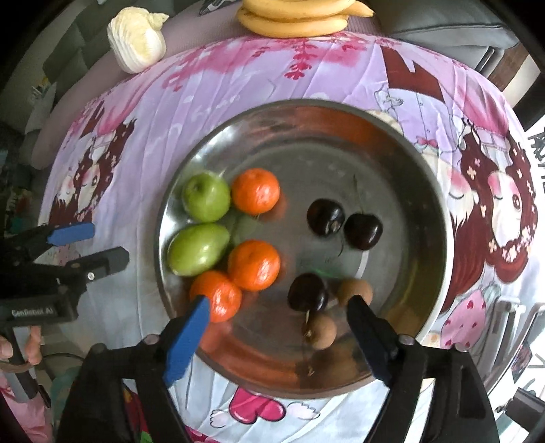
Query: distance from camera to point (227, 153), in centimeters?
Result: Roughly 17.1 centimeters
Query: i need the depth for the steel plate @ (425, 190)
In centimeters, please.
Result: Roughly 12.3 centimeters
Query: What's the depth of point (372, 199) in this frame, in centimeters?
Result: Roughly 15.5 centimeters
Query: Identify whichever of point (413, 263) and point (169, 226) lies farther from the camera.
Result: Point (169, 226)
